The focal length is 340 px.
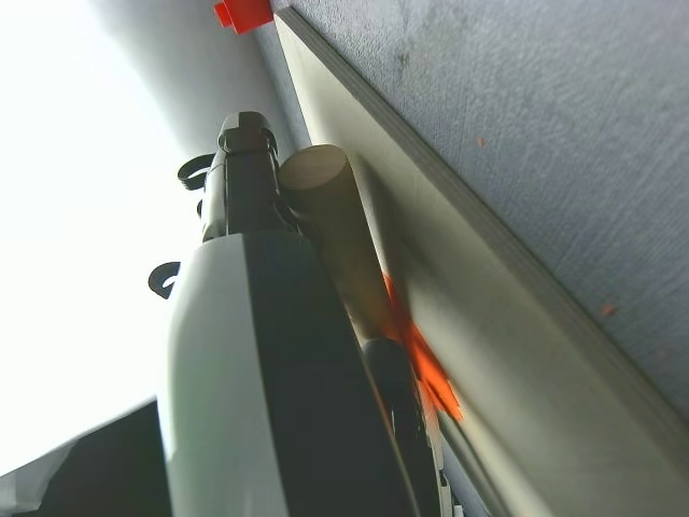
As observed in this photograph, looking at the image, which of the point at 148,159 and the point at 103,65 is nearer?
the point at 103,65

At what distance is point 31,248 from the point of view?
0.292 metres

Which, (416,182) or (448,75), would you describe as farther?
(416,182)

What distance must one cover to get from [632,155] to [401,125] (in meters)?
0.063

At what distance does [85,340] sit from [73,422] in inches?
8.15

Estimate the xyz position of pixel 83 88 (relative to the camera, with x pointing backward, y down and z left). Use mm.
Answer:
(-224, -137, 190)

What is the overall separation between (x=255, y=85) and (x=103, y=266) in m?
0.234

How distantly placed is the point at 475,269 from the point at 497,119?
36mm

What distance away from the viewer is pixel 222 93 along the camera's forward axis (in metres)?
0.253

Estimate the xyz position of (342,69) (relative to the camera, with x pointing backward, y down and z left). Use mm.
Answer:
(-108, -71, 5)

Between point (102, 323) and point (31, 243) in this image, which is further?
point (102, 323)

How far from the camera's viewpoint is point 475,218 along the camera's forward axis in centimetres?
7.7

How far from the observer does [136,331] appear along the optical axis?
0.411 m

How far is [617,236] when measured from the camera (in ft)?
0.162

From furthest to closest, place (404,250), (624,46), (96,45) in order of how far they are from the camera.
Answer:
1. (96,45)
2. (404,250)
3. (624,46)

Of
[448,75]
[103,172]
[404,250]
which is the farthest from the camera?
[103,172]

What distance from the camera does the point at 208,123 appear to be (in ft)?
0.875

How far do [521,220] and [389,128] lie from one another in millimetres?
47

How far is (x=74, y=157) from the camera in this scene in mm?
254

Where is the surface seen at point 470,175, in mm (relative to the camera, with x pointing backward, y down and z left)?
(-77, -26, -26)

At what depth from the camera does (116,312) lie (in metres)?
0.379

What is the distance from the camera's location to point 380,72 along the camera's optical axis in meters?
0.093

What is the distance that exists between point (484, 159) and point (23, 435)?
700 millimetres
